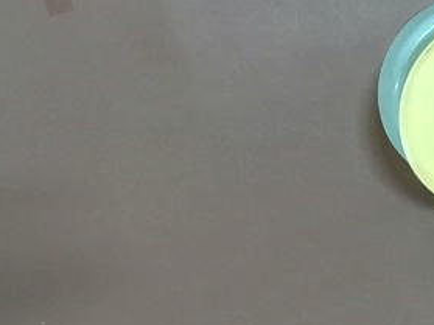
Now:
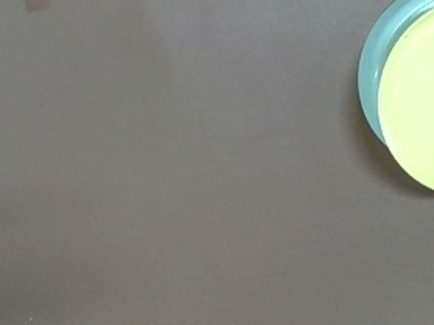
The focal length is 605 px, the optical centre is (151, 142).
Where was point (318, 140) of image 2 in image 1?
[336, 151]
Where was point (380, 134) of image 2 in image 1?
[399, 147]
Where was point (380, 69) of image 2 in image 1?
[401, 82]
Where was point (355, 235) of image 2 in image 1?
[370, 247]
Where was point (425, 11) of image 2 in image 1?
out of view
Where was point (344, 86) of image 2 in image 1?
[364, 97]
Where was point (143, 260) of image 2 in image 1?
[158, 267]
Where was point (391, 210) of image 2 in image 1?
[407, 223]
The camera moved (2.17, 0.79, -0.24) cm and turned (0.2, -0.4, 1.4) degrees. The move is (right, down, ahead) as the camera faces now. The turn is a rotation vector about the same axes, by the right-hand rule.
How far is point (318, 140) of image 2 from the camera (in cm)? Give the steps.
In image 1: (336, 151)
Lens distortion: small
Without the rotation = (336, 151) rotated by (-0.2, 0.4, -1.4) degrees = (341, 149)
Shift in x = 341 − 318 = 23 px
Pixels from centre = 341 − 151 = 190 px
Depth = (focal length × move right − pixels from centre × move ahead) / shift = (605 × 2.17 − 190 × (-0.24)) / 23 = (1312.85 − (-45.6)) / 23 = 1358.45 / 23 = 59.1 cm
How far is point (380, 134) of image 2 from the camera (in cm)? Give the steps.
In image 1: (399, 147)
Lens distortion: small
Without the rotation = (399, 147) rotated by (-0.2, 0.4, -1.4) degrees = (404, 143)
Shift in x = 404 − 380 = 24 px
Pixels from centre = 404 − 151 = 253 px
Depth = (focal length × move right − pixels from centre × move ahead) / shift = (605 × 2.17 − 253 × (-0.24)) / 24 = (1312.85 − (-60.72)) / 24 = 1373.57 / 24 = 57.2 cm
